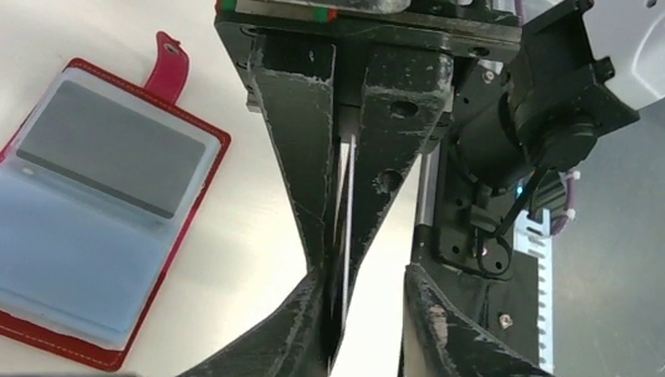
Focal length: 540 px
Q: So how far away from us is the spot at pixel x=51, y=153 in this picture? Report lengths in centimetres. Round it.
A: about 30 cm
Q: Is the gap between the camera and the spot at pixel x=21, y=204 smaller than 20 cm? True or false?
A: false
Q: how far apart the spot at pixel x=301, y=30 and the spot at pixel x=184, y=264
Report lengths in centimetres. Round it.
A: about 21 cm
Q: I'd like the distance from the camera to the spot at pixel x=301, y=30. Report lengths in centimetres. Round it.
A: about 14 cm
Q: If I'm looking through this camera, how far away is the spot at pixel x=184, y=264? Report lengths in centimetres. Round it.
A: about 31 cm
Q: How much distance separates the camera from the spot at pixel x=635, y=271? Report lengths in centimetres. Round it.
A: about 47 cm
